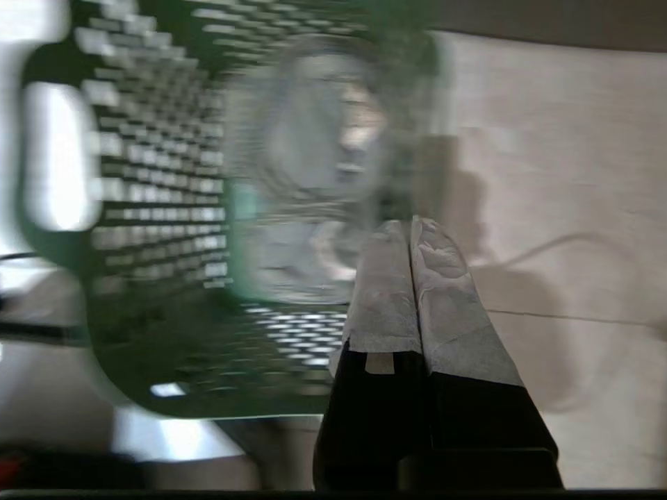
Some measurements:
For point (647, 228) and point (37, 81), whose distance to the camera is larger? Answer in JSON.
Answer:
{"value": "point (647, 228)"}
i need the depth for point (662, 39)
Use centimeters. Answer in JSON.
Answer:
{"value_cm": 55.1}
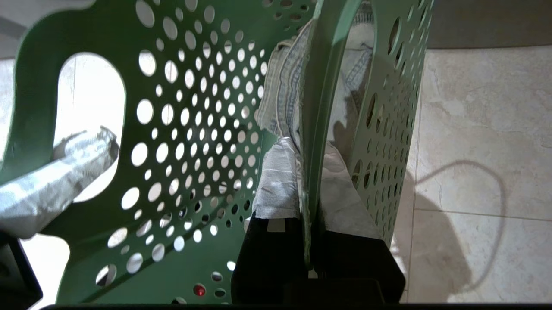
For point (470, 33) and point (434, 151), whose distance to the camera is larger? Answer in JSON.
Answer:
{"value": "point (434, 151)"}
i need the depth for point (457, 293)
Use centimeters. Answer in JSON.
Answer:
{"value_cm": 65.0}
